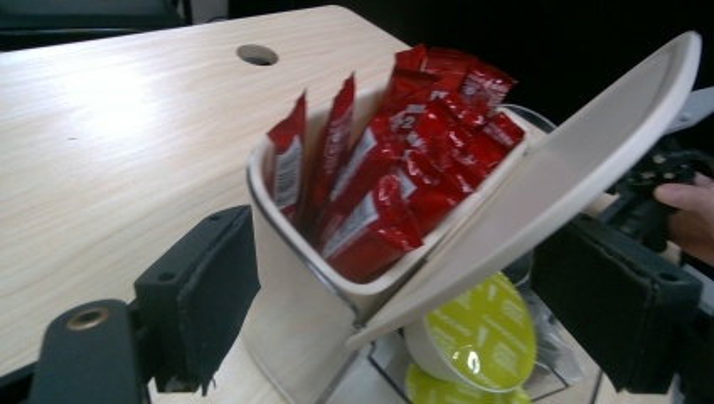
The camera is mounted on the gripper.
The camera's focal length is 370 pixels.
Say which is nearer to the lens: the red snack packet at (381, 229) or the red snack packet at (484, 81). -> the red snack packet at (381, 229)
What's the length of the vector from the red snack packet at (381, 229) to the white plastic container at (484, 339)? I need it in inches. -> 2.4 inches
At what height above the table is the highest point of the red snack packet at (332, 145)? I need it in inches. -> 6.1 inches
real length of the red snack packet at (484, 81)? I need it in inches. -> 1.0 inches
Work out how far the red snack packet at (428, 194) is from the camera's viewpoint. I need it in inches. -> 5.3 inches
